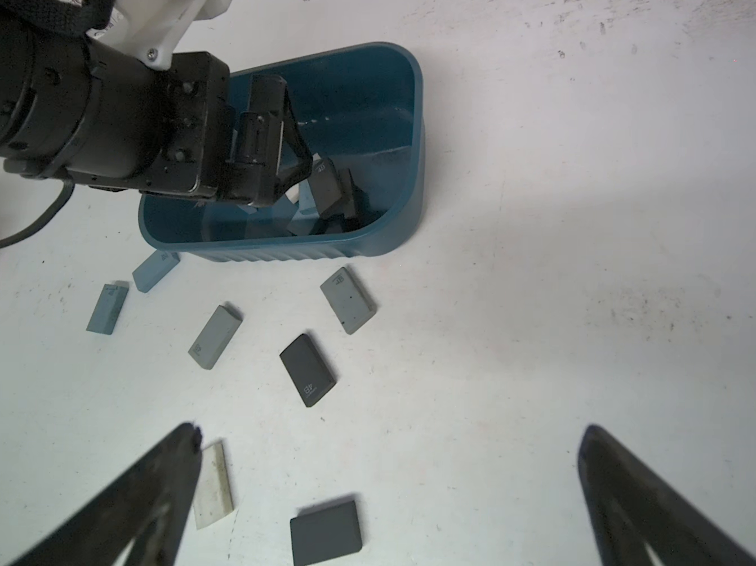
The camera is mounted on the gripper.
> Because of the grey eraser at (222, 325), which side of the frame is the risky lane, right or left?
left
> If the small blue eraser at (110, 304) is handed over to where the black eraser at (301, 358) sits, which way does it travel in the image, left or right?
right
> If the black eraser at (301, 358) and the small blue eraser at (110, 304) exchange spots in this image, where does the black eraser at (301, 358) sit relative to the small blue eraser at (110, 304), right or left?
left
